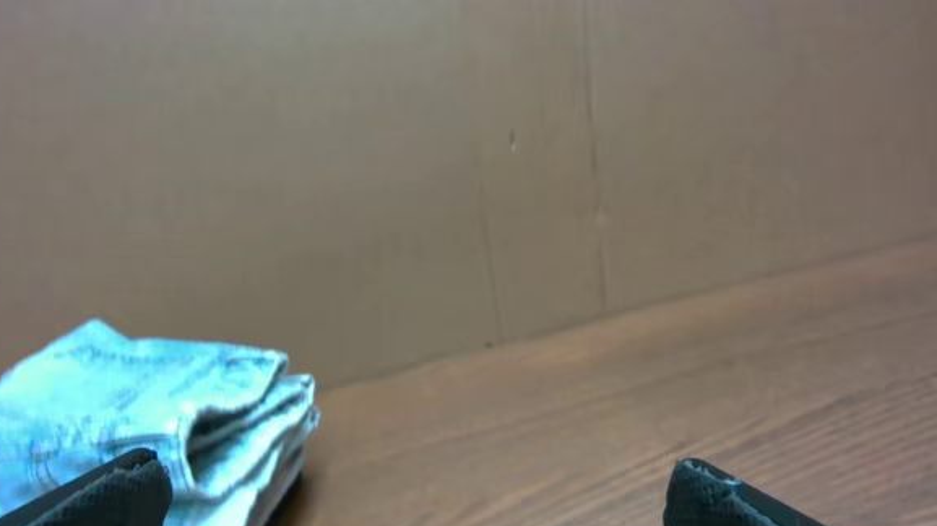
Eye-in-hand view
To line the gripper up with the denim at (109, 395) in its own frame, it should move 236 mm to the left and 173 mm down.
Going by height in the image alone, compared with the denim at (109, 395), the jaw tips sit lower.
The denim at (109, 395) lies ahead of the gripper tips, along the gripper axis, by 251 mm.
